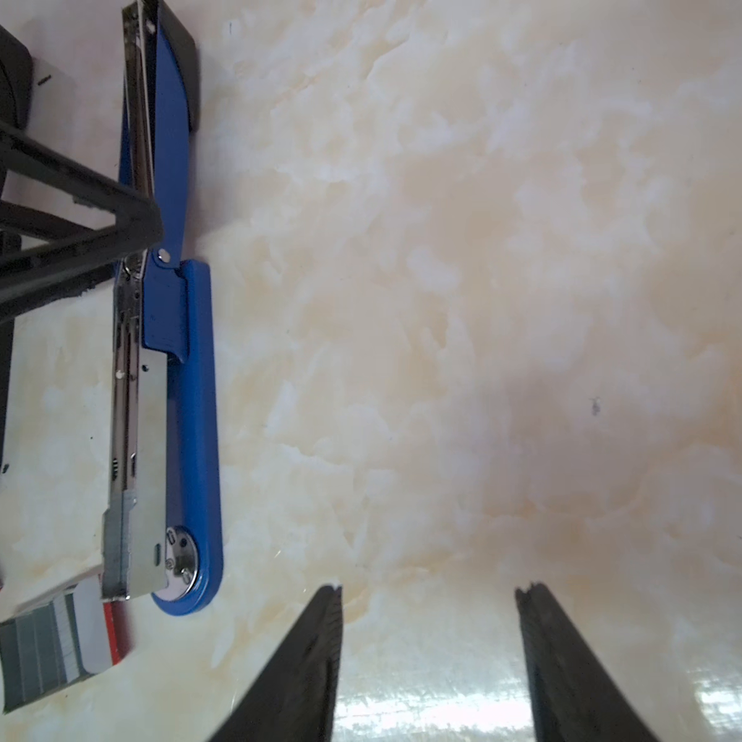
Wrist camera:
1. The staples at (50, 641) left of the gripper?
yes
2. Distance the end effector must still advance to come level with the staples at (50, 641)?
6.1 cm
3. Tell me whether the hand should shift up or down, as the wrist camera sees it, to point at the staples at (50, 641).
down
